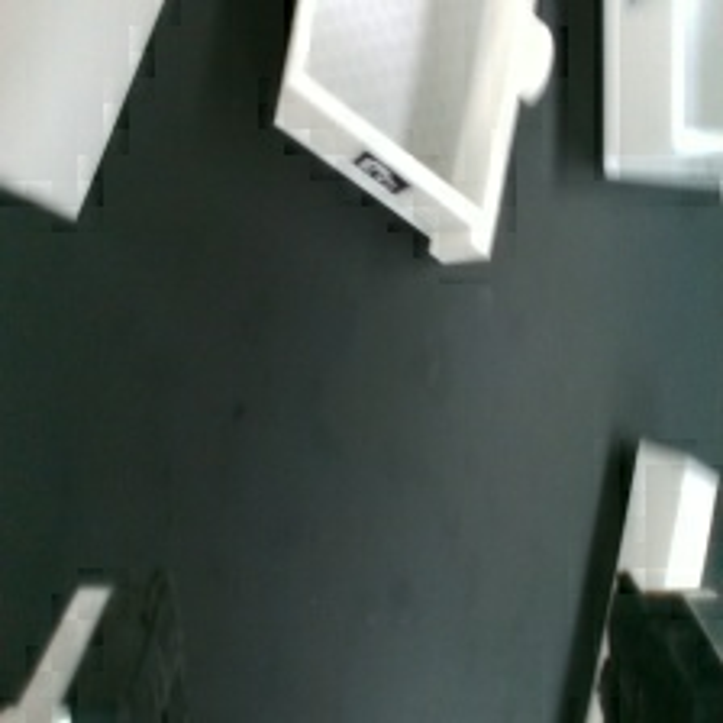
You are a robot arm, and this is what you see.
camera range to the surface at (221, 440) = 0.21 m
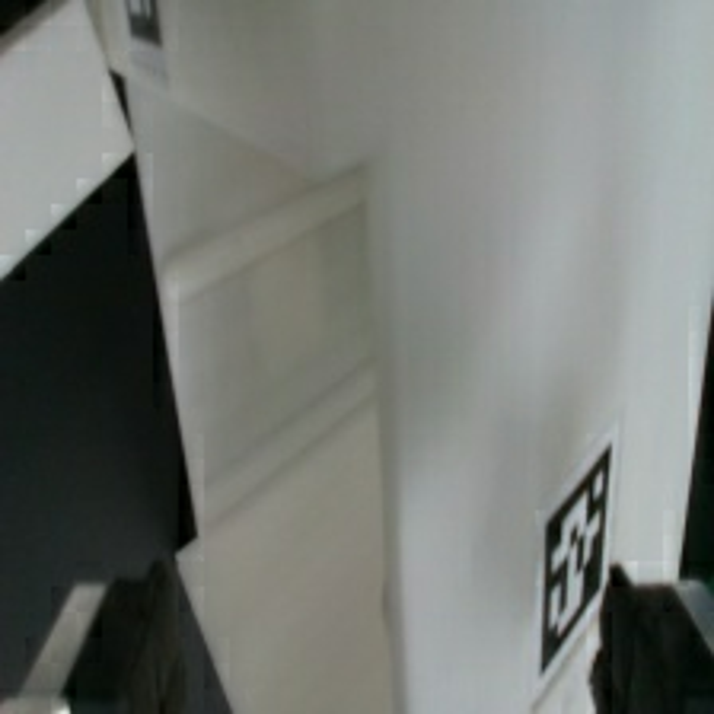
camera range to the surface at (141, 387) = 0.15 m
